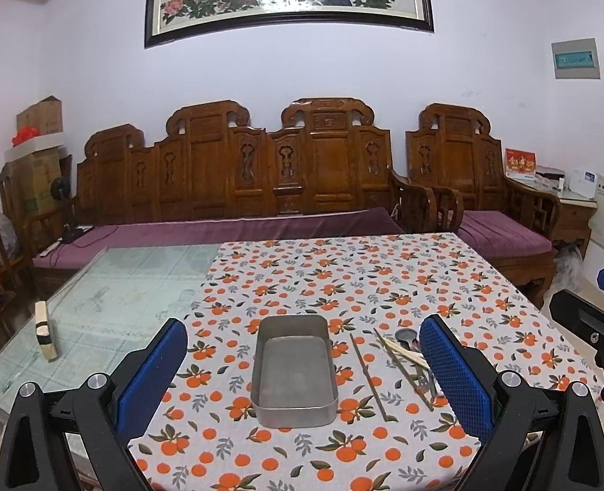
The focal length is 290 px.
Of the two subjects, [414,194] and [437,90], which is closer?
[414,194]

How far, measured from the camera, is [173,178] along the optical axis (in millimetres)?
1569

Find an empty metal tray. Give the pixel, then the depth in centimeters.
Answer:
(293, 412), 33.9 centimeters

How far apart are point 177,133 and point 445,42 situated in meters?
1.763

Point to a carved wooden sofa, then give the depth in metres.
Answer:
(234,182), 1.570 metres

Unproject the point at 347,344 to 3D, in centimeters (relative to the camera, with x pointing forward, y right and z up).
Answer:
(51.8, 8.6, -18.7)

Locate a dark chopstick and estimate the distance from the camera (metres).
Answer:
[367, 376], 0.441 metres

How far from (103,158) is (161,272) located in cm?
134.6

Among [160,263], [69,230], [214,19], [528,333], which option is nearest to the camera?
[528,333]

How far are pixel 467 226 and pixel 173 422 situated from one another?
1392 mm

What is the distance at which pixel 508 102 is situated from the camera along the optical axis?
4.601 ft

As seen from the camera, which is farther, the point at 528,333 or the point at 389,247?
the point at 389,247

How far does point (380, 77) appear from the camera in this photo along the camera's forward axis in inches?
56.12

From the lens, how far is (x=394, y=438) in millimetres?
325

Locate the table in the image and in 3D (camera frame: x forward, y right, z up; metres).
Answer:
[117,294], at (0.684, -0.520, -0.142)

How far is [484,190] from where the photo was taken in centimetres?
153.2

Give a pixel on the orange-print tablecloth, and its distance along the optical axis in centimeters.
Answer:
[351,276], 74.7 centimeters

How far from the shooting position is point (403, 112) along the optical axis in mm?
1497

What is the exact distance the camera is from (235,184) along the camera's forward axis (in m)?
1.572

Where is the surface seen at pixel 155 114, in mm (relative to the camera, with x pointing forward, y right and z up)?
(1499, -921, 812)

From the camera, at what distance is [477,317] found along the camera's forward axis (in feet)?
1.771

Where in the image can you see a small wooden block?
(45,332)

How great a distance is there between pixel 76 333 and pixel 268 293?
1.679 ft
